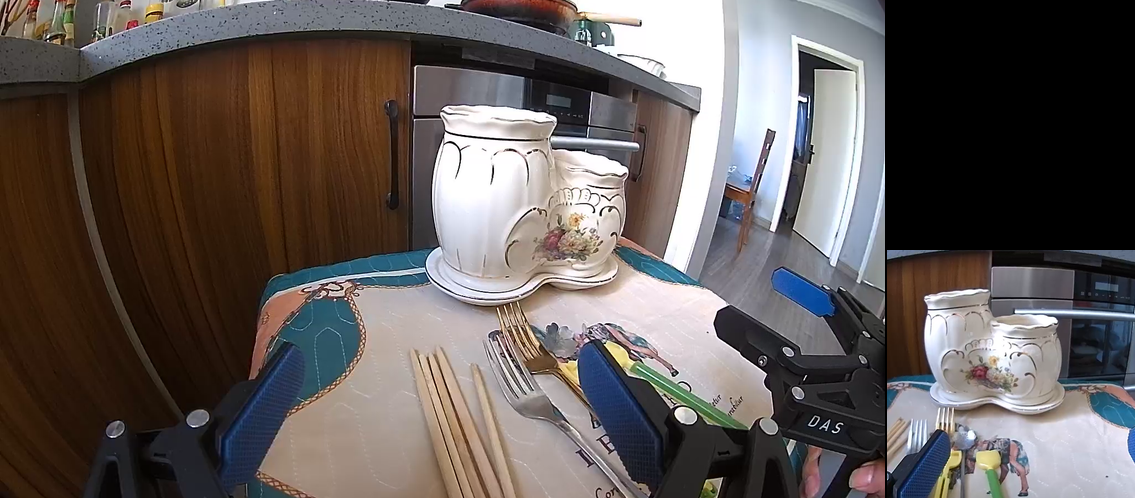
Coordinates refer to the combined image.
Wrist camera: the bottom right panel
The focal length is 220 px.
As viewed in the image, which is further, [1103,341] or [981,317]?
[1103,341]

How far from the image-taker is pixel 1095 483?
0.169 meters

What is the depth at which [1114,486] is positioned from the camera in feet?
0.528

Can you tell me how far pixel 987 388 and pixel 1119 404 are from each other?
0.618 ft

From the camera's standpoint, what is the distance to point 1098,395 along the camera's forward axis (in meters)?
0.315

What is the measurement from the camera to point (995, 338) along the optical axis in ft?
0.806

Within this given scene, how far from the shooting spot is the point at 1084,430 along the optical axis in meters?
0.243

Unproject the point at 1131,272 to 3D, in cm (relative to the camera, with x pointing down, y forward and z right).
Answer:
(-33.7, 58.6, 39.0)

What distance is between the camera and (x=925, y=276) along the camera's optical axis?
461 mm

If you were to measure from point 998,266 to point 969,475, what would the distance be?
0.445 m

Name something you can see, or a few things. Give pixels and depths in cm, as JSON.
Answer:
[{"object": "white ceramic two-pot utensil holder", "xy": [989, 354], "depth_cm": 24.9}, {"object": "steel oven", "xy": [1110, 333], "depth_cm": 55.4}, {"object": "metal spoon", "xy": [964, 493], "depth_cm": 17.0}, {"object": "gold fork", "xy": [945, 418], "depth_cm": 27.6}, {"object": "silver fork", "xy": [917, 440], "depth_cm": 23.5}]

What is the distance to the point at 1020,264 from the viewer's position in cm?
52.0

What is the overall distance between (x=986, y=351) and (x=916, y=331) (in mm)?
345

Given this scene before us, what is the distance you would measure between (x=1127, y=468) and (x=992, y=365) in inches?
7.22

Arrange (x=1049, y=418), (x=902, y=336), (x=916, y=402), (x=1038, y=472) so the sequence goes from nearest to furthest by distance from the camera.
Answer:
(x=1038, y=472) → (x=1049, y=418) → (x=916, y=402) → (x=902, y=336)

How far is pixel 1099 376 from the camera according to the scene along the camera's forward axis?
604 mm

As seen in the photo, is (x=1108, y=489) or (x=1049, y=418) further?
(x=1049, y=418)

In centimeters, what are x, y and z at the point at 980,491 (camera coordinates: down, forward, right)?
(10.3, 17.2, -3.0)
